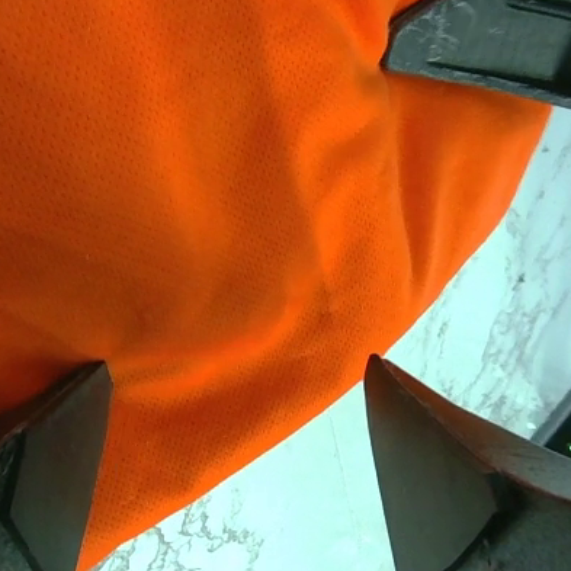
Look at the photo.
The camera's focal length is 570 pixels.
Question: Ignoring left-right and up-down, how far ahead of the fingers along the gripper's pointing direction is the cloth seen at [128, 170] (centimeters)?
Answer: 1.4 cm

Question: Which way should the end effector shift to line up with the cloth seen at [128, 170], left or right?
Answer: left

